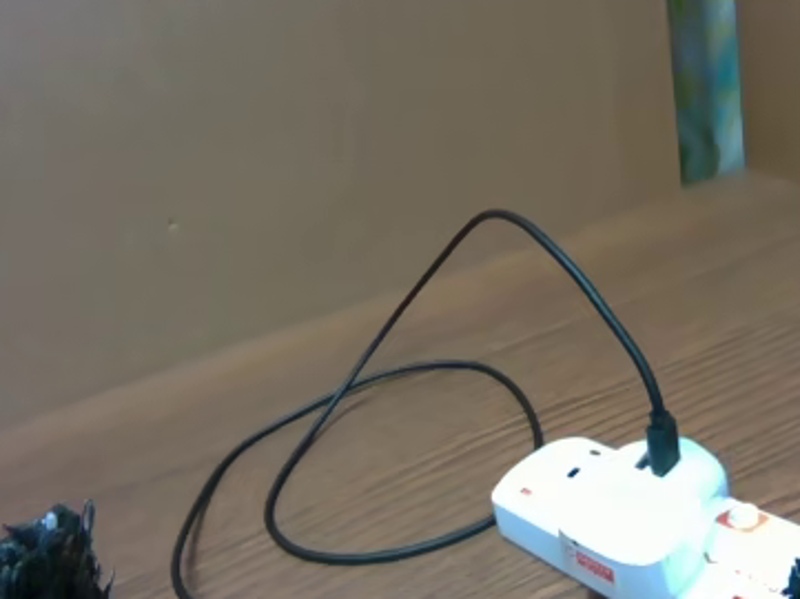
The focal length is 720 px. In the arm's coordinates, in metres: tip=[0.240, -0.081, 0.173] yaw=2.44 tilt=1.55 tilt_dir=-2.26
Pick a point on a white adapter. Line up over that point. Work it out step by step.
White adapter: at (674, 549)
Spot straight below the gripper: below the picture
Error right in the picture ≈ 0.049 m
Error up in the picture ≈ 0.130 m
Picture right, in the arm's axes = (cos(yaw), sin(yaw)) = (cos(2.44), sin(2.44)) = (-0.764, 0.645)
Picture up, in the arm's axes = (-sin(yaw), cos(yaw)) = (-0.645, -0.764)
Move = error right × picture right + error up × picture up = 0.049 × (-0.764, 0.645) + 0.130 × (-0.645, -0.764) = (-0.121, -0.068) m
Goal = tip + move = (0.240, -0.081) + (-0.121, -0.068) = (0.119, -0.149) m
Distance to move = √((-0.121)² + (-0.068)²) = 0.139 m
Lined up before moving (within 0.02 m)? 0.139 ≥ 0.02, so no
